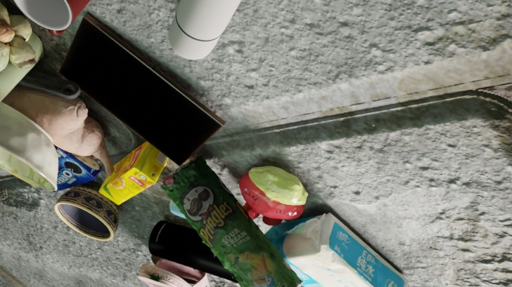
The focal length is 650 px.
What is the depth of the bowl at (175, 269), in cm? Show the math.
Endpoints: (151, 256), (204, 276)
Actual size ≈ 10.3 cm
Apparent size = sqrt((204 - 151)^2 + (276 - 256)^2) = 57 px
Distance = focal length * actual size / apparent size = 650 * 10.3 / 57 = 117.5 cm
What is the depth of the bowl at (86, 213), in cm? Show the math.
Endpoints: (60, 195), (114, 236)
Actual size ≈ 11.5 cm
Apparent size = sqrt((114 - 60)^2 + (236 - 195)^2) = 68 px
Distance = focal length * actual size / apparent size = 650 * 11.5 / 68 = 109.9 cm
